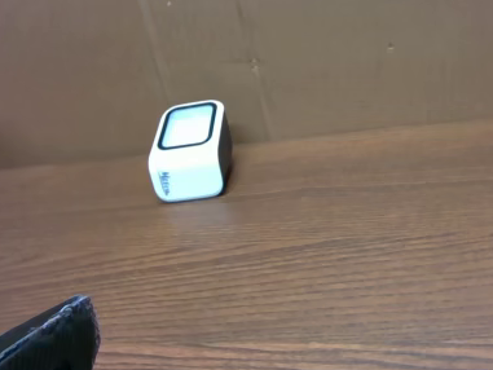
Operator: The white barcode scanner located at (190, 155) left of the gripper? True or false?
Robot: True
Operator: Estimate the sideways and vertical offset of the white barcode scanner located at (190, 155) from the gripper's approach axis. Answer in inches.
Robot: Left: 5.2 inches, then down: 5.1 inches
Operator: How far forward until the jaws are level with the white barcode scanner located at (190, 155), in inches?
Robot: 15.4 inches
